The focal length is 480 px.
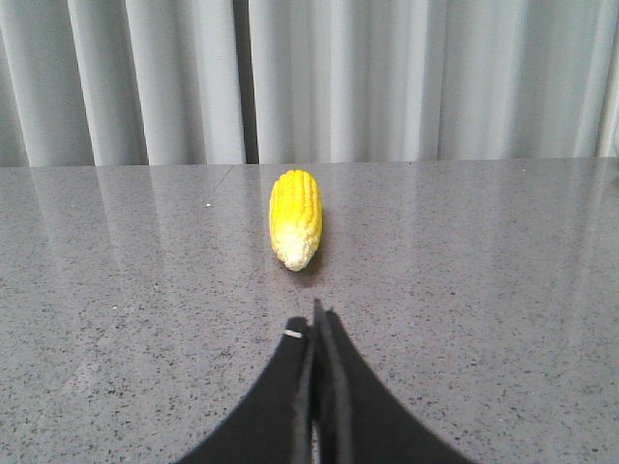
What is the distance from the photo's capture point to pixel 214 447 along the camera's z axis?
65mm

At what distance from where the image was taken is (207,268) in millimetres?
399

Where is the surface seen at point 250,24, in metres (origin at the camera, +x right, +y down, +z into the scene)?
(-0.080, -0.278, 0.678)

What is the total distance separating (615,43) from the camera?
0.673 m

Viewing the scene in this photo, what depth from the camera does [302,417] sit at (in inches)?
2.87

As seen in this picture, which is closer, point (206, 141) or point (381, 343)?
point (381, 343)

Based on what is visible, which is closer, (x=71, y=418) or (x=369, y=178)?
(x=71, y=418)

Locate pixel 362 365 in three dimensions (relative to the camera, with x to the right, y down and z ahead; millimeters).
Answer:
(10, 27, 88)

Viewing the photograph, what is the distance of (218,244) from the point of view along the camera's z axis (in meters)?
0.446

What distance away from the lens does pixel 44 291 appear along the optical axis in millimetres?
368

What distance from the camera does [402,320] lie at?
0.315 metres

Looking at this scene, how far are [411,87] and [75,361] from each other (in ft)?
1.868

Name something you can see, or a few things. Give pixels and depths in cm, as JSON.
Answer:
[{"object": "corn", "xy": [297, 218], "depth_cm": 38.8}, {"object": "grey stone table", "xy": [484, 290], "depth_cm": 35.1}]

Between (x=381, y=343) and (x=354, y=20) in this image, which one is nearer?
(x=381, y=343)

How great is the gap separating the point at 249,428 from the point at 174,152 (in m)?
0.739

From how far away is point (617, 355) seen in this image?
0.908ft

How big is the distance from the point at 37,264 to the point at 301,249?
9.27 inches

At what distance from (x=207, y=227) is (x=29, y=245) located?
16.6cm
